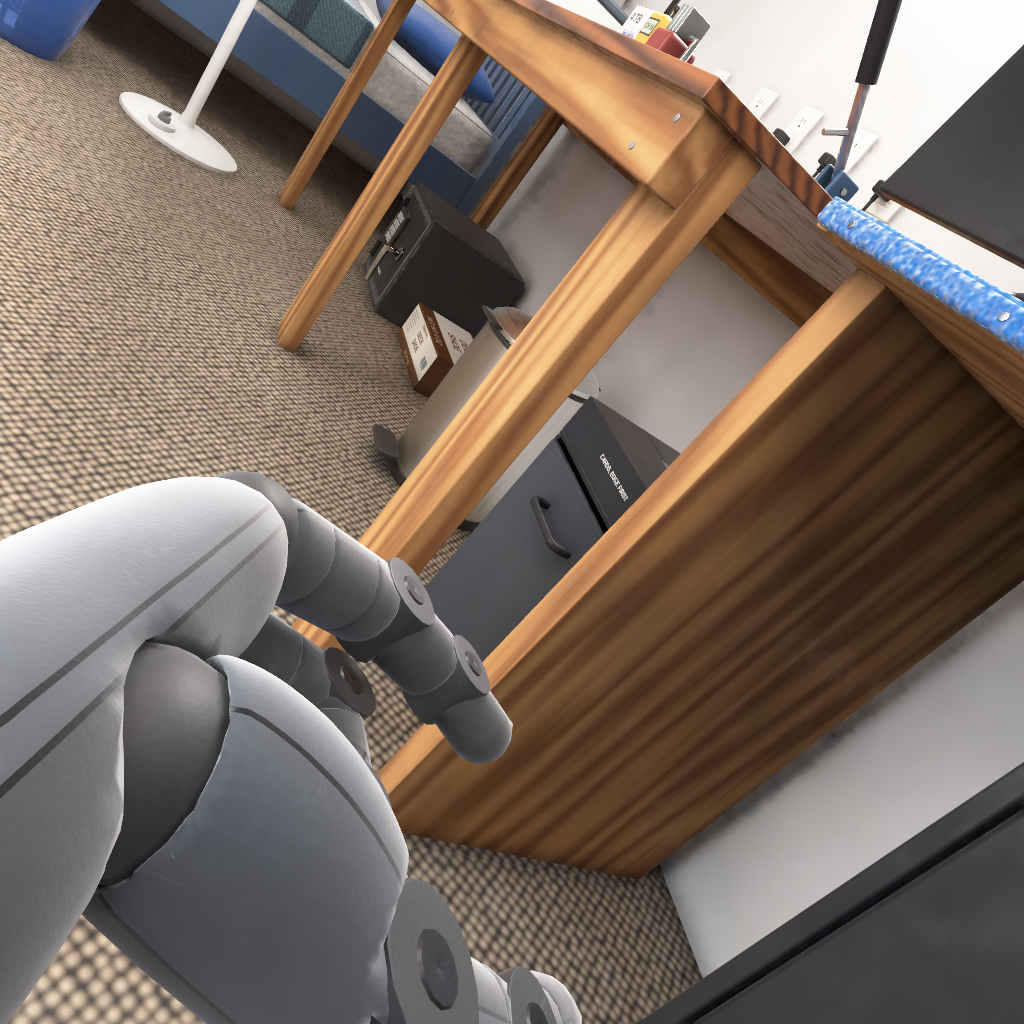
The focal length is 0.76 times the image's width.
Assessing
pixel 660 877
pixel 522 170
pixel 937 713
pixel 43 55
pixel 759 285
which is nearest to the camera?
pixel 937 713

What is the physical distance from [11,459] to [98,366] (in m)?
0.29

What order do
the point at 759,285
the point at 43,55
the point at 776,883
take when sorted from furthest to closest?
the point at 43,55 → the point at 759,285 → the point at 776,883

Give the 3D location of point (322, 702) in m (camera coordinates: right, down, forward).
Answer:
(-0.039, 0.039, 0.163)

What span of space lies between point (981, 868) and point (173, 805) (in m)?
0.29

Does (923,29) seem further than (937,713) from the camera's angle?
Yes

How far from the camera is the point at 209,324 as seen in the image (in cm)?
148.3

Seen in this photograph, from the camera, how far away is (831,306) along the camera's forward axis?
0.61 metres

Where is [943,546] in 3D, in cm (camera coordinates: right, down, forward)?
(43.0, 3.4, 78.5)

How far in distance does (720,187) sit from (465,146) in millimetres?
2257

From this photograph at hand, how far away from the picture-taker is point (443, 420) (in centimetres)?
143.8

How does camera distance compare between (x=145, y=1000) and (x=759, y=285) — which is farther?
(x=759, y=285)

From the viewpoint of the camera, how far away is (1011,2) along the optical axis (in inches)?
49.56

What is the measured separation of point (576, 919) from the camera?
0.96 meters

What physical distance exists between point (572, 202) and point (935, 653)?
166.2 centimetres

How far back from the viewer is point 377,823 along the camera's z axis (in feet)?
0.30

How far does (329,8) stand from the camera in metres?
2.32

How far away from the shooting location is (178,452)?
1135 millimetres

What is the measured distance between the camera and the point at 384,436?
1.51m

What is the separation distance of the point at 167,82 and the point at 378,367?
1.43 meters

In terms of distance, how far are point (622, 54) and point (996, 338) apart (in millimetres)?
466

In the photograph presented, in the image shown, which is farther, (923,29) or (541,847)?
(923,29)

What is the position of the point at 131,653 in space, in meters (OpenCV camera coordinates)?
(-0.038, 0.014, 0.079)
